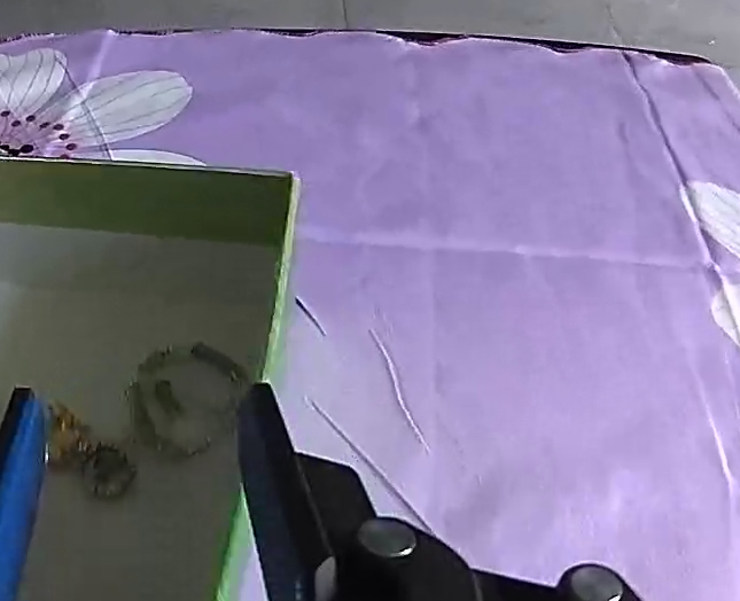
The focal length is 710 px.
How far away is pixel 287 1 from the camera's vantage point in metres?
1.382

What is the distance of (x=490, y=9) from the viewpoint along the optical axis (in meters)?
1.430

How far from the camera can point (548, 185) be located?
36.0 centimetres

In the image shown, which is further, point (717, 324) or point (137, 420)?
point (717, 324)

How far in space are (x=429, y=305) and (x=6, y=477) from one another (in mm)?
228

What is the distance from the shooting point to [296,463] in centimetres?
9.9

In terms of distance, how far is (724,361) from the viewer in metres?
0.295

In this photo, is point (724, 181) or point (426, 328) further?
point (724, 181)

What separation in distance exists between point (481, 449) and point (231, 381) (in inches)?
3.85

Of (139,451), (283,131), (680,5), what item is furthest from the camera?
(680,5)

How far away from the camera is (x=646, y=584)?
0.228 m

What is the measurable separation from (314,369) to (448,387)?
5.3 cm

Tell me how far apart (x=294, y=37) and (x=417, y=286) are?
8.64 inches

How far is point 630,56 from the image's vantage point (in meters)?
0.459

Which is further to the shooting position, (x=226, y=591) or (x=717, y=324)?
(x=717, y=324)

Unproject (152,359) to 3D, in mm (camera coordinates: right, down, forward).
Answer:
(-83, 23, 261)

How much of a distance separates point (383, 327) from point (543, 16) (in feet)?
4.454

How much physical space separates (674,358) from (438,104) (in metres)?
0.197

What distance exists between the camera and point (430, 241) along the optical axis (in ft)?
1.068

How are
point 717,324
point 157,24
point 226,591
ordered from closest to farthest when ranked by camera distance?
point 226,591, point 717,324, point 157,24

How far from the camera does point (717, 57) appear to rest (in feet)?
4.714

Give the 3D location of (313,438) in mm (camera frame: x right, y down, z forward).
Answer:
(-19, 50, 254)

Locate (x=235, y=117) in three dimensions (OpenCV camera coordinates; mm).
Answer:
(-72, -100, 374)
